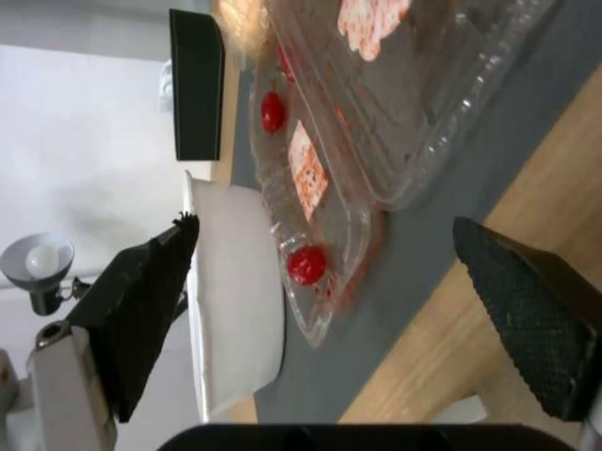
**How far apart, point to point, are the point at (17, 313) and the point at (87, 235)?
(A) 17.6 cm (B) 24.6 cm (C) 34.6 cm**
(B) 24.6 cm

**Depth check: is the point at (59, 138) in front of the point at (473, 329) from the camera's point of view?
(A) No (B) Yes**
(A) No

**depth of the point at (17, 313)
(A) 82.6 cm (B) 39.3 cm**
(A) 82.6 cm

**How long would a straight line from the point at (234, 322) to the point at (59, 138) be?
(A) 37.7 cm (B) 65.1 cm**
(B) 65.1 cm

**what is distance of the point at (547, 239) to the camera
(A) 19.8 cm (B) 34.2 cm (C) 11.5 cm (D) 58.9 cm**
(C) 11.5 cm

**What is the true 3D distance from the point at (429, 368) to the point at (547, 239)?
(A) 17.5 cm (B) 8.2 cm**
(B) 8.2 cm

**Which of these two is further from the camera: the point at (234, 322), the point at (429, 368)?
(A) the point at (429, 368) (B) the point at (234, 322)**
(B) the point at (234, 322)

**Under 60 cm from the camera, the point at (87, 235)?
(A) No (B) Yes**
(A) No

